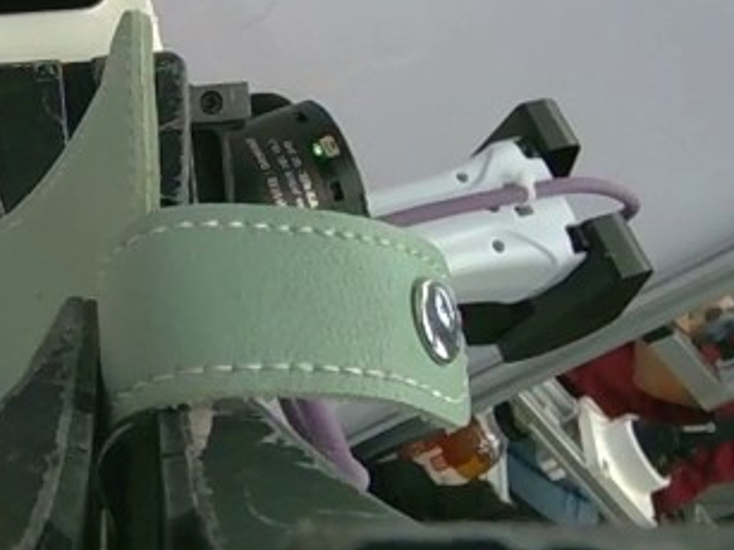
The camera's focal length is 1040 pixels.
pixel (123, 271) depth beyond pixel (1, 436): 0.9 inches
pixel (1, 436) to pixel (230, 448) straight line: 0.8 inches
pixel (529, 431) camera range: 63.0 inches
